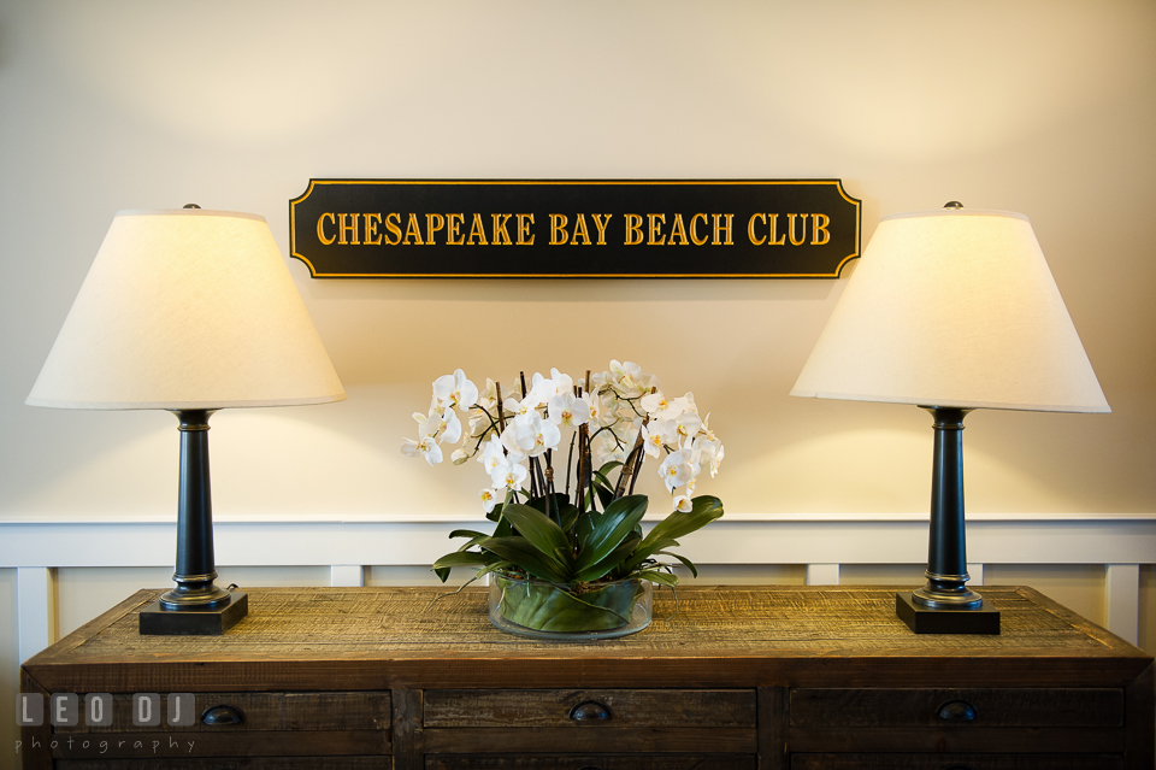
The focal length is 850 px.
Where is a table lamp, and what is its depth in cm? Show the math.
Pixel: (954, 364)
Edges: (950, 632), (954, 201)
Span in the image = √((954 - 950)² + (632 - 201)²) = 431 px
True span ≈ 67.9 cm
Distance from the camera = focal length × true span / span in the image = 850 × 67.9 / 431 = 133.9 cm
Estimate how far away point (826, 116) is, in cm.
175.5
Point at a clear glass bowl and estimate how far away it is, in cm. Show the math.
Pixel: (570, 607)
Edges: (490, 606), (652, 610)
Span in the image = √((652 - 490)² + (610 - 606)²) = 162 px
True span ≈ 26.4 cm
Distance from the camera = focal length × true span / span in the image = 850 × 26.4 / 162 = 138.5 cm
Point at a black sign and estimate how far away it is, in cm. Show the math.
Pixel: (573, 228)
Edges: (294, 228), (857, 228)
Span in the image = 857 - 294 = 563 px
True span ≈ 115.7 cm
Distance from the camera = focal length × true span / span in the image = 850 × 115.7 / 563 = 174.7 cm
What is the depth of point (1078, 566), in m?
1.796
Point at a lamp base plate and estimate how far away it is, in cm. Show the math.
Pixel: (194, 618)
Edges: (140, 626), (248, 611)
Span in the image = √((248 - 140)² + (626 - 611)²) = 109 px
True span ≈ 18.3 cm
Distance from the camera = focal length × true span / span in the image = 850 × 18.3 / 109 = 142.7 cm
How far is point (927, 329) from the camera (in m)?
1.323
